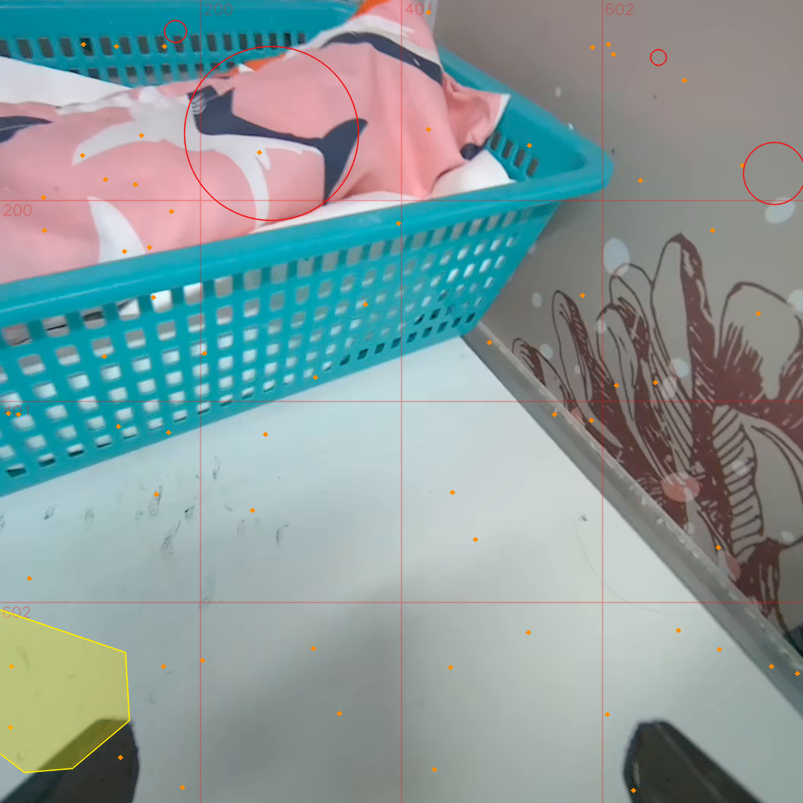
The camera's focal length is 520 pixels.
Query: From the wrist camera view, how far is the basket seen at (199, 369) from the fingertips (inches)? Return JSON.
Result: {"answer_in": 6.8}
